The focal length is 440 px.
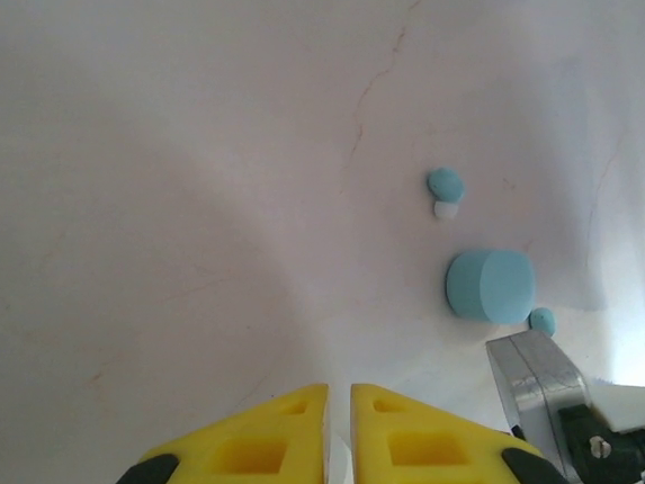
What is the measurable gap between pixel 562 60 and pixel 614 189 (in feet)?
0.471

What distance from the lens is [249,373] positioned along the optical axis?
16.5cm

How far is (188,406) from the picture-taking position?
5.93 inches

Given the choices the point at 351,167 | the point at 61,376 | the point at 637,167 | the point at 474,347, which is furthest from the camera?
the point at 637,167

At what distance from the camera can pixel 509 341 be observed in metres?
0.168

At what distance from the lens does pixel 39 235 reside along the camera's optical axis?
4.94 inches

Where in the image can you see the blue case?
[490,285]

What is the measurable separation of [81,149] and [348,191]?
0.350 feet

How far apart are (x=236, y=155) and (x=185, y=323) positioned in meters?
0.063

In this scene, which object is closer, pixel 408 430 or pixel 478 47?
pixel 408 430

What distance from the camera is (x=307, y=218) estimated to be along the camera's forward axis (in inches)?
7.26

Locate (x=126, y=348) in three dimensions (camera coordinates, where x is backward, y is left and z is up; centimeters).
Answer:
(-13.9, 6.1, -3.3)

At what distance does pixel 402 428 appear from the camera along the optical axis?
70 mm

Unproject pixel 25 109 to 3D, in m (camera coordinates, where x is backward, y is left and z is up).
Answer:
(-0.124, 0.083, 0.037)

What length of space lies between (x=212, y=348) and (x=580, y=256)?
321 millimetres

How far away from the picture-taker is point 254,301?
0.550ft

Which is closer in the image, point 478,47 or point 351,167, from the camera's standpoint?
point 351,167

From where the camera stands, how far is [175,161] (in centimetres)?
15.0
